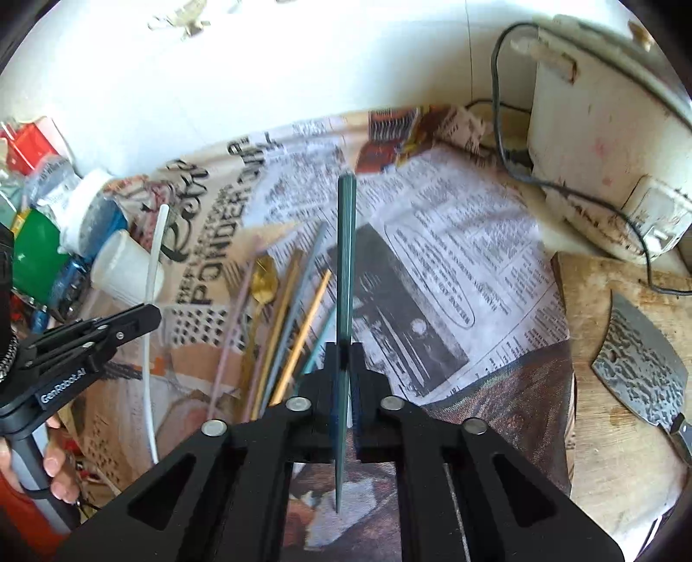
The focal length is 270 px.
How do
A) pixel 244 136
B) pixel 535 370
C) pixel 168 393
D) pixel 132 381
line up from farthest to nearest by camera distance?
pixel 244 136 → pixel 132 381 → pixel 168 393 → pixel 535 370

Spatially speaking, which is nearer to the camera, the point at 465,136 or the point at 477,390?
the point at 477,390

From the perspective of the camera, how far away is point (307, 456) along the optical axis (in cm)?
6.5

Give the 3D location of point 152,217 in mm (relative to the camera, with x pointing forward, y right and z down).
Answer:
(439, -380, -139)

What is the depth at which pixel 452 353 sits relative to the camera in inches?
7.81

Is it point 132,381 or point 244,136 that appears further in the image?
point 244,136

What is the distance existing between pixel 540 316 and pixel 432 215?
5.89 inches

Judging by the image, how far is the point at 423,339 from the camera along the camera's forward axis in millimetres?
211

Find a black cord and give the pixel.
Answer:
(496, 94)

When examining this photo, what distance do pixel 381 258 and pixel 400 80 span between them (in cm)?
25.2

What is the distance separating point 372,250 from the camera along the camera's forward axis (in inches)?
10.22

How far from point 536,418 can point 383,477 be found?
130 millimetres

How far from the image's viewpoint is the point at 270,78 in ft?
0.926

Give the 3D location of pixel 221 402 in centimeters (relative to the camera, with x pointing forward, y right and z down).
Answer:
(22.9, -11.6, 11.6)

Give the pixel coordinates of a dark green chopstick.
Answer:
(346,260)

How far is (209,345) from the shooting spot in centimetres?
26.3

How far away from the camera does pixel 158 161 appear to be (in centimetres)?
40.8

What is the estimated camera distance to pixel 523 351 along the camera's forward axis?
180mm

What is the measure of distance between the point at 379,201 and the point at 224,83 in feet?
0.963

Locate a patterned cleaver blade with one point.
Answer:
(640, 368)
